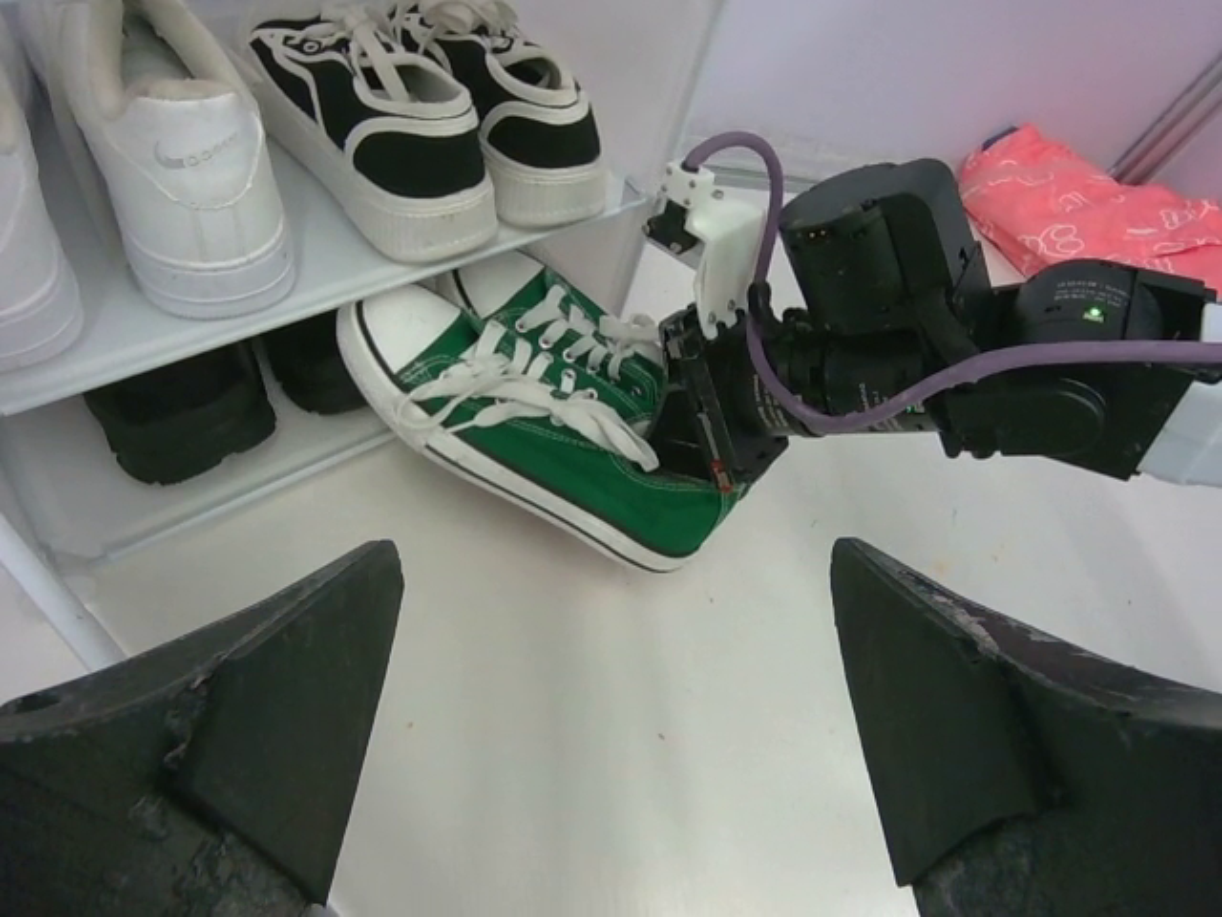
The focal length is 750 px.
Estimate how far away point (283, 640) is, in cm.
9.7
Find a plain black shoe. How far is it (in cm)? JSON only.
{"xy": [302, 352], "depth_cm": 45.4}
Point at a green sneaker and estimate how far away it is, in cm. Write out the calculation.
Position in the image: (537, 428)
Opposite edges: (338, 321), (717, 524)
Span in pixels = sqrt((717 - 338)^2 + (524 - 321)^2) = 430 px
Actual span ≈ 24.5 cm
Depth = focal length * actual span / span in pixels = 750 * 24.5 / 430 = 42.7 cm
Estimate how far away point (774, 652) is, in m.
0.520
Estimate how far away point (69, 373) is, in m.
0.330
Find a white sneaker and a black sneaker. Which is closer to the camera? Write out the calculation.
White sneaker: at (163, 106), depth ≈ 28.4 cm
Black sneaker: at (184, 415), depth ≈ 41.8 cm
Comparison: 28.4 < 41.8
Closer: white sneaker
